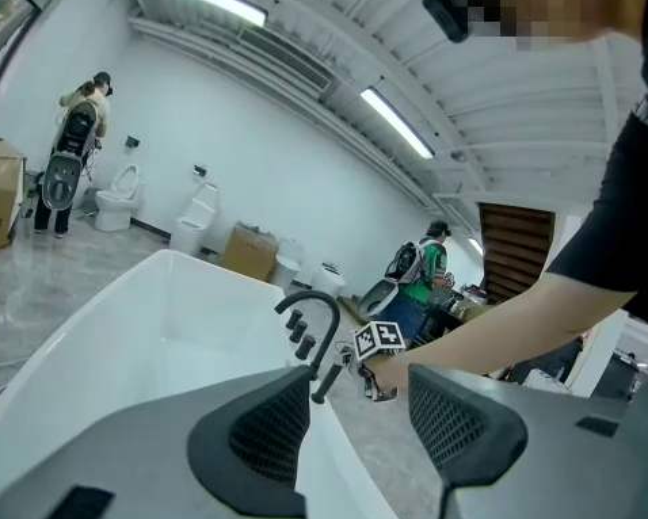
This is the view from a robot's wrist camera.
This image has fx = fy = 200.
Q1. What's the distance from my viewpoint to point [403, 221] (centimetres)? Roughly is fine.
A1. Approximately 403 centimetres

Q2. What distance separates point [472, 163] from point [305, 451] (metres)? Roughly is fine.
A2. Approximately 3.16 metres

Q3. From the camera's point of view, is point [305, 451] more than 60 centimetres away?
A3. No

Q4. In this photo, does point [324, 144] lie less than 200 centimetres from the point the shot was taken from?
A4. No

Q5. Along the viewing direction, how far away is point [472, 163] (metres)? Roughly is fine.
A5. Approximately 2.12 metres

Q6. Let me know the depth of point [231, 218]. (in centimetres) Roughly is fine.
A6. Approximately 298 centimetres

